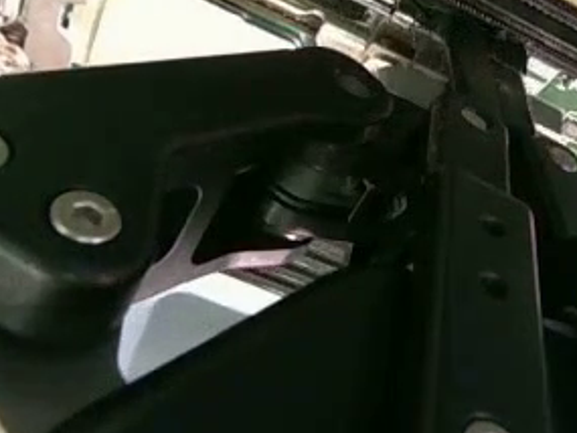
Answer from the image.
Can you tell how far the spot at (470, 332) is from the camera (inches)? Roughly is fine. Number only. 3
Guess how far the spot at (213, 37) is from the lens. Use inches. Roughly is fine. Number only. 6
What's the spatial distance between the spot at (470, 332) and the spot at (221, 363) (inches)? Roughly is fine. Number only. 1
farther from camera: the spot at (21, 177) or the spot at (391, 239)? spot at (391, 239)
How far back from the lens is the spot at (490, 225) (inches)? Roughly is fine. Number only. 4
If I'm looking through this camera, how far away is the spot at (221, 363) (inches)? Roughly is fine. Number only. 3
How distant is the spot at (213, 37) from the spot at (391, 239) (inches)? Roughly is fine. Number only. 3
